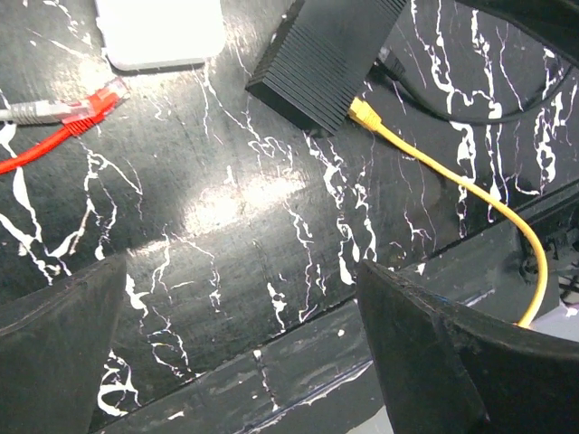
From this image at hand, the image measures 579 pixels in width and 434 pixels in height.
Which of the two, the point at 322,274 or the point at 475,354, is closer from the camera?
the point at 475,354

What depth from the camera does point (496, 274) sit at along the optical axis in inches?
16.55

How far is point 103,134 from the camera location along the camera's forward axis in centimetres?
23.3

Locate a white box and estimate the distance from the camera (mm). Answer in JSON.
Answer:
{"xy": [158, 32], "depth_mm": 219}

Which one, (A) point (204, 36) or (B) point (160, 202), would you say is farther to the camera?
(B) point (160, 202)

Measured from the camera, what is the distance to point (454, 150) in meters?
0.367

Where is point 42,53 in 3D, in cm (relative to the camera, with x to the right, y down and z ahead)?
(-14.3, -9.5, 21.1)

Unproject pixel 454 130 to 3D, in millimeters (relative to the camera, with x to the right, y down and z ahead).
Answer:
(145, -76, 364)

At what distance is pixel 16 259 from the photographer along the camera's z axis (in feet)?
0.720

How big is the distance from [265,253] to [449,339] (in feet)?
0.708

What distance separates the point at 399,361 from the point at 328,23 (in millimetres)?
229

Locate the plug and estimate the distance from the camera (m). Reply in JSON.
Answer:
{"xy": [363, 114], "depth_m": 0.296}

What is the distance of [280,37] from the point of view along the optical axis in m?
0.262

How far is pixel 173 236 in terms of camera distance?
262 mm

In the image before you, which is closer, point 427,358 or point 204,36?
point 427,358

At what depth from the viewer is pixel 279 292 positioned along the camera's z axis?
307 mm

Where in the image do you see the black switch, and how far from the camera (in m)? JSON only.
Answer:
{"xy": [320, 59], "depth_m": 0.267}

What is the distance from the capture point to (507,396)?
69mm

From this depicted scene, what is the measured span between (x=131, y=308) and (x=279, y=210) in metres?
0.127

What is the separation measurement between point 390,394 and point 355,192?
22.0 centimetres
